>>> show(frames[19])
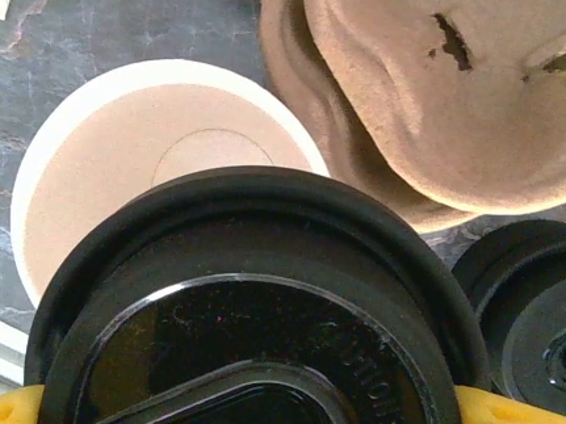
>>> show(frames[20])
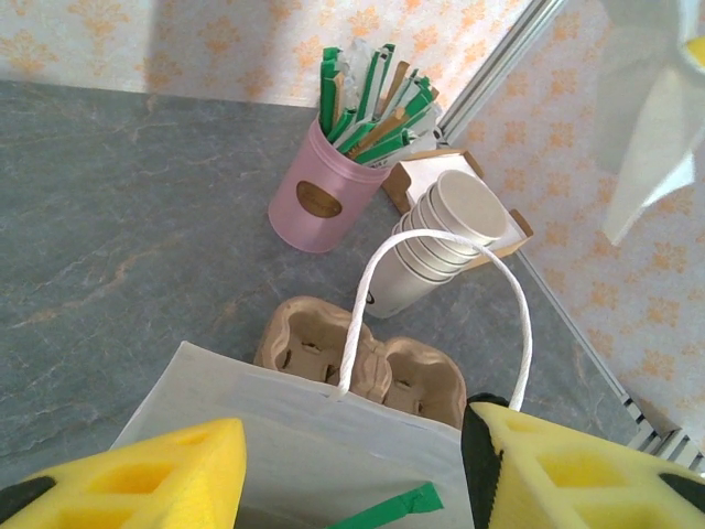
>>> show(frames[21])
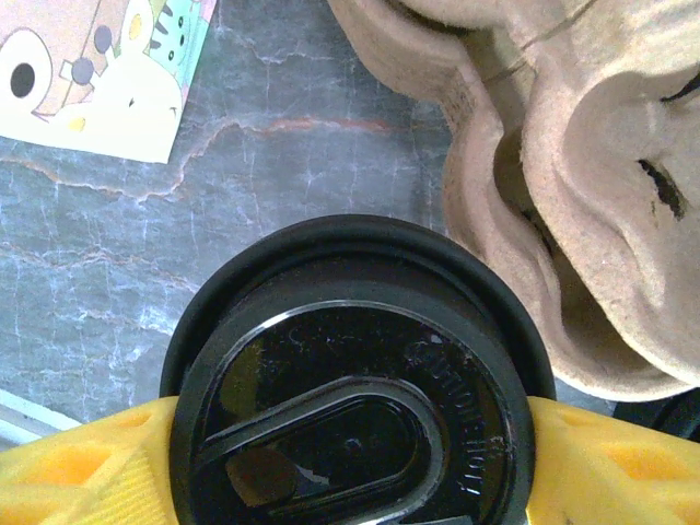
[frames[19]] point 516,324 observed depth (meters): 0.20
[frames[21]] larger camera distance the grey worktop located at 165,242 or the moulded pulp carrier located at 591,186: grey worktop
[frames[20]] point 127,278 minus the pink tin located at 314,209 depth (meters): -0.07
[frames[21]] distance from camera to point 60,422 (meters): 0.21
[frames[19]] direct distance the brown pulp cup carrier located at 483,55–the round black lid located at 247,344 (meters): 0.14
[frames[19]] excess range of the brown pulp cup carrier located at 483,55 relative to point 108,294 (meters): 0.09
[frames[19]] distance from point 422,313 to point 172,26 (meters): 0.19
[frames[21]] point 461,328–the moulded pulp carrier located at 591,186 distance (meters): 0.06
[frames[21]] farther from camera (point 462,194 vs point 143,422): point 462,194
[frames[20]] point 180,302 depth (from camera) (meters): 0.44
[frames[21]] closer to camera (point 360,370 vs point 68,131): point 360,370
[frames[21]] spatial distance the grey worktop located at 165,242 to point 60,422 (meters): 0.11
